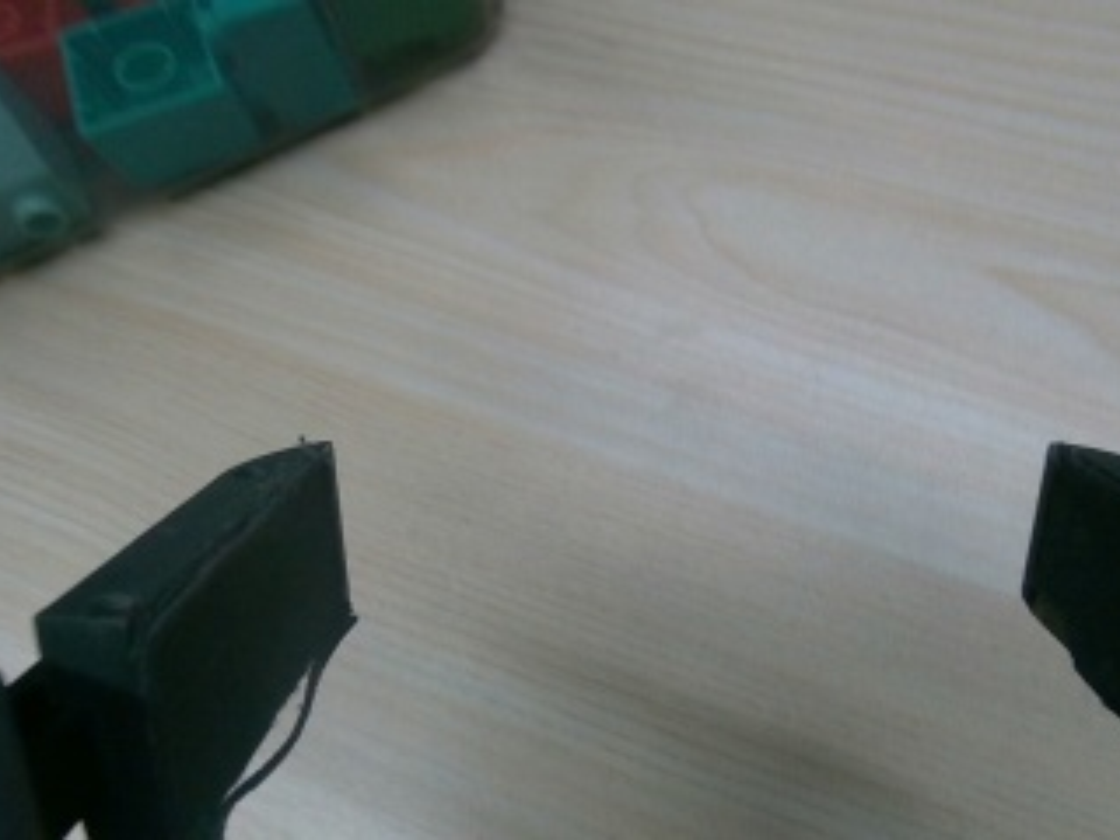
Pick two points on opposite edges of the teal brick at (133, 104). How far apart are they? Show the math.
Physical span ≈ 3.1 cm
Opposite edges: (79, 128), (217, 69)
Span in pixels = √((217 - 79)² + (128 - 69)²) = 150 px
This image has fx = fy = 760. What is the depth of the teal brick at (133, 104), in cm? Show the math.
Depth = focal length · physical span / span in pixels = 760 · 3.1 / 150 = 15.7 cm
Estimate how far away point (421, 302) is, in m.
0.17
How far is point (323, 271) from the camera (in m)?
0.17
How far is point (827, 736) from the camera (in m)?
0.13
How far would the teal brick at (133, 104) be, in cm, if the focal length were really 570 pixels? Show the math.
Depth = focal length · physical span / span in pixels = 570 · 3.1 / 150 = 11.8 cm
